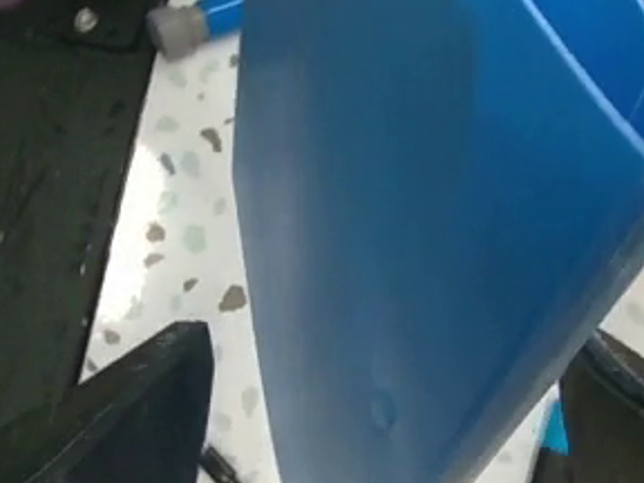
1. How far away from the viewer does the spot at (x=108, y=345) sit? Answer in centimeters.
54.4 centimeters
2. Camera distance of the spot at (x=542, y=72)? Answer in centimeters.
10.2 centimeters
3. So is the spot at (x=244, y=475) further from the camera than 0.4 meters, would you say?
yes
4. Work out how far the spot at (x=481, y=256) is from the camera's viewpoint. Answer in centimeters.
12.6 centimeters
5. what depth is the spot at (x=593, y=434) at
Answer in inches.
4.9 inches
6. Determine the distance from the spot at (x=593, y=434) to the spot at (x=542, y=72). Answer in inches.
2.2 inches
